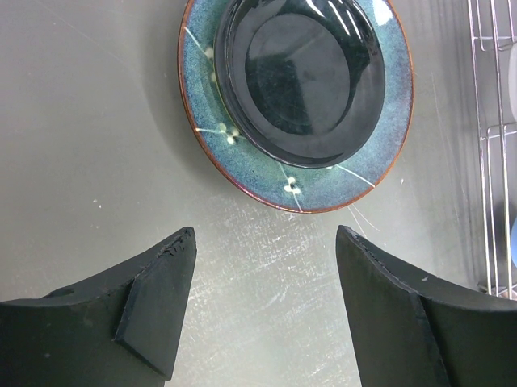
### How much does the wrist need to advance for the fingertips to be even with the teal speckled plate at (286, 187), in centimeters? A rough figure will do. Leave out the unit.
8

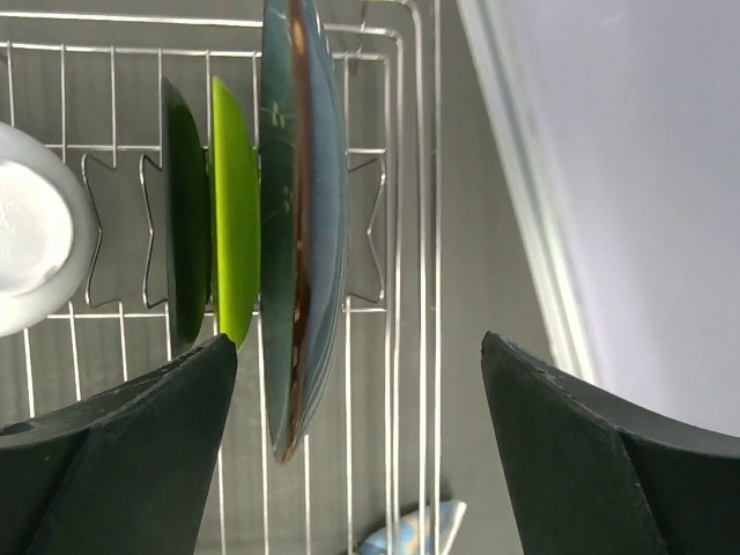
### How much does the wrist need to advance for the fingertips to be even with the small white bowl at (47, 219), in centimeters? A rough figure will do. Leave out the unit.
7

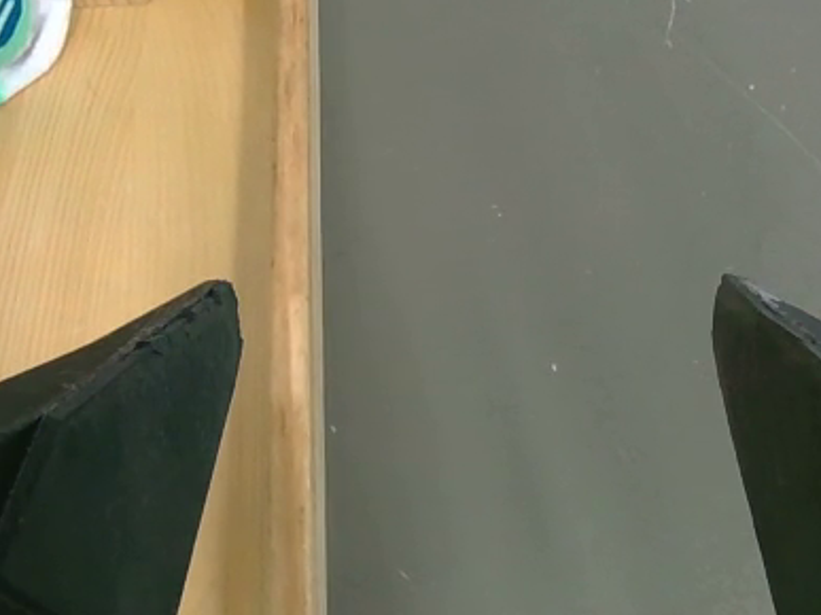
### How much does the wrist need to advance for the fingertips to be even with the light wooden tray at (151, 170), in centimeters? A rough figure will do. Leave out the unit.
20

